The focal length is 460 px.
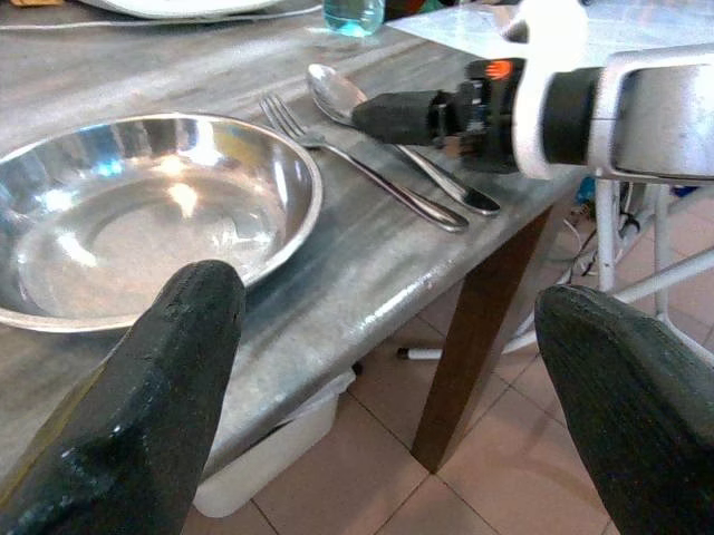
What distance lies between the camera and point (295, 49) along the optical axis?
1.465 feet

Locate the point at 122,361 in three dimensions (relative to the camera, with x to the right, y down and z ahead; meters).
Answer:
(-0.034, 0.013, 0.064)

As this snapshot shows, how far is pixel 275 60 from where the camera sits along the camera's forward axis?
0.42 m

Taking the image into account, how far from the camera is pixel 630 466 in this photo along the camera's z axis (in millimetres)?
69

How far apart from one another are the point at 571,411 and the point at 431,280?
134 mm

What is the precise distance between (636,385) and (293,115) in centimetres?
31.2

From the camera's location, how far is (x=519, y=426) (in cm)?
95.0

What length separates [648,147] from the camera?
18.5 centimetres

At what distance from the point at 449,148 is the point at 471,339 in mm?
364

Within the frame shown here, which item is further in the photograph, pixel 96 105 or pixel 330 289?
pixel 96 105

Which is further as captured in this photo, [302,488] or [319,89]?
[302,488]

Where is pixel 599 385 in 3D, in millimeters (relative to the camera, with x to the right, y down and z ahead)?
(41, 20, 76)

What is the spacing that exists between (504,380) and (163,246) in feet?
3.13

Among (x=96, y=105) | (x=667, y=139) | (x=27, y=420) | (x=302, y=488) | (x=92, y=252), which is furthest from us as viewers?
(x=302, y=488)

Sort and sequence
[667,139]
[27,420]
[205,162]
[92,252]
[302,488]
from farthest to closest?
1. [302,488]
2. [205,162]
3. [92,252]
4. [667,139]
5. [27,420]

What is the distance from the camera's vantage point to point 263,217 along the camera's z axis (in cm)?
23.6

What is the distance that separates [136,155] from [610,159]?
0.783 feet

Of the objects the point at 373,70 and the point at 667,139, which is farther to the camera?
the point at 373,70

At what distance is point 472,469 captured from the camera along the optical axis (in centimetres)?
87.7

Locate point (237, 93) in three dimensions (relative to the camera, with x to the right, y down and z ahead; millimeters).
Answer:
(-99, -139, 362)

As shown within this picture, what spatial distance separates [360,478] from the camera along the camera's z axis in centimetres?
85.2

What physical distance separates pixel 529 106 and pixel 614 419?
0.17m

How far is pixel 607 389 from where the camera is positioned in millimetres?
74
